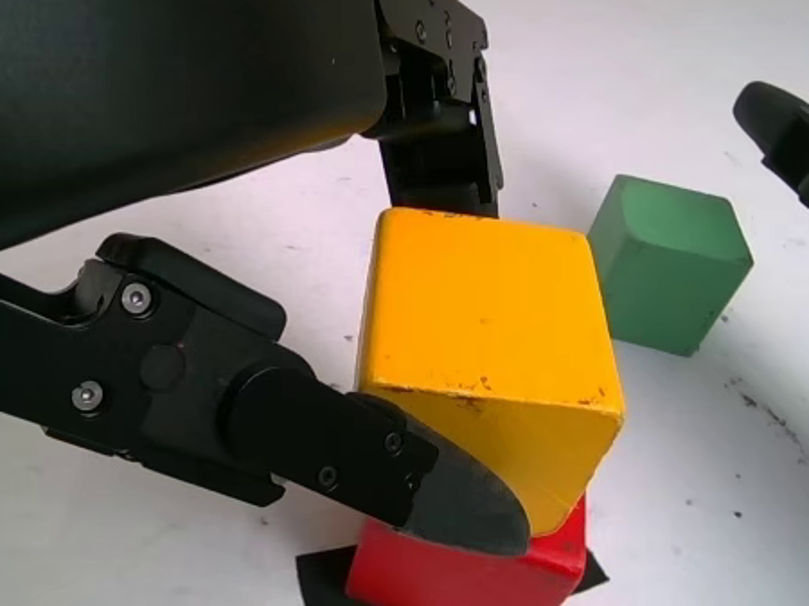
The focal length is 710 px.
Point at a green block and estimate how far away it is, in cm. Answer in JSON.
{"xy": [671, 250], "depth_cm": 25.5}
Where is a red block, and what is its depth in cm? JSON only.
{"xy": [495, 601], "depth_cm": 16.9}
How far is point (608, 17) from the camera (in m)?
0.573
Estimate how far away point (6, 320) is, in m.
0.075
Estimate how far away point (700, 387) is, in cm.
27.3
